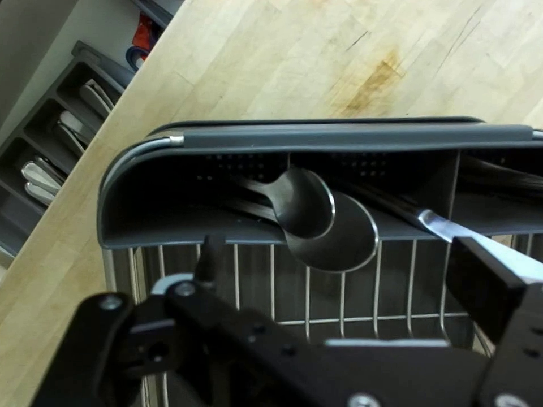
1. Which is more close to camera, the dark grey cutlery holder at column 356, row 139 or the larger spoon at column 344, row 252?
The larger spoon is closest.
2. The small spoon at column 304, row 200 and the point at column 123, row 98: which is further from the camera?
It would be the point at column 123, row 98.
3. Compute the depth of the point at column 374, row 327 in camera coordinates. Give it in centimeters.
Maybe 37.2 centimeters.
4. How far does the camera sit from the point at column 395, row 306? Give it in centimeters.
Looks like 37.1 centimeters.
